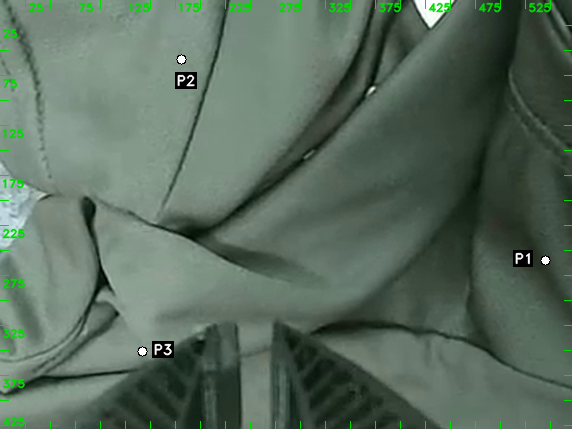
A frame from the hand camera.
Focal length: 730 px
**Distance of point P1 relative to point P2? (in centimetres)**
Approximately 9.2 cm

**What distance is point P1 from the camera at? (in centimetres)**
Approximately 16.3 cm

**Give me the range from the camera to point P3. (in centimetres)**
Approximately 18.5 cm

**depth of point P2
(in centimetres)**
Approximately 16.3 cm

